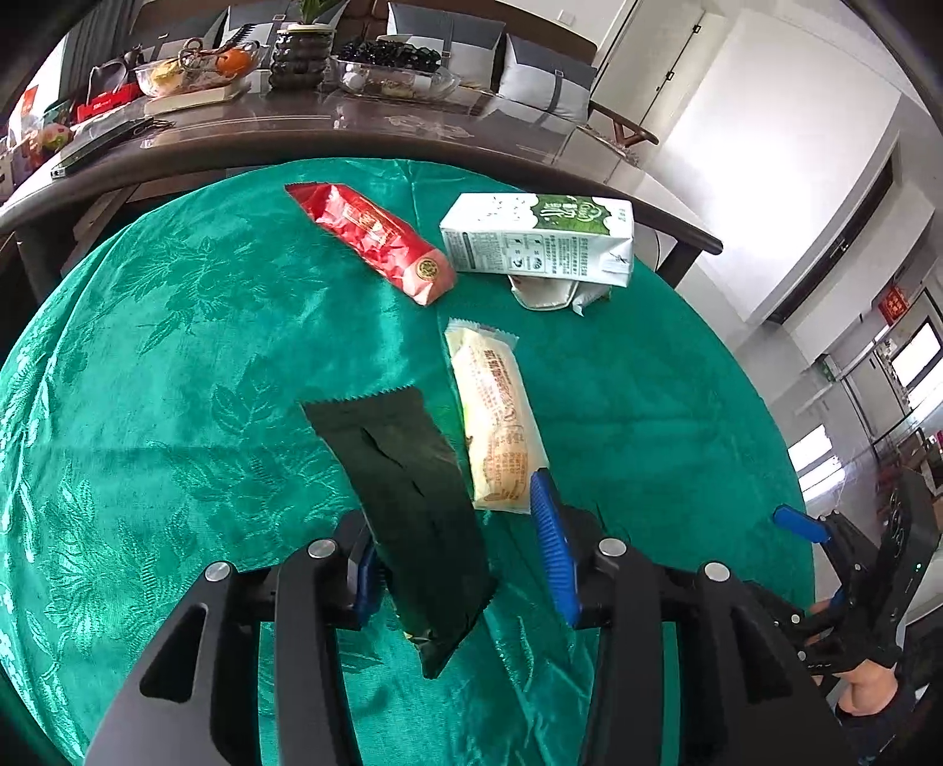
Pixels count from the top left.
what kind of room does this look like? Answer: a living room in a home
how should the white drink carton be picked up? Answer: grip its sides gently, don't squeeze
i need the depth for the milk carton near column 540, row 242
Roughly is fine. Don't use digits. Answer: Twenty centimetres
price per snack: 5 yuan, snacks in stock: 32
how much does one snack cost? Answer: one snack costs 5 yuan.
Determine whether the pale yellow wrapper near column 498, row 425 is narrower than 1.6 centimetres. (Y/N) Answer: N
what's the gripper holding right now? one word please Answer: wrapper
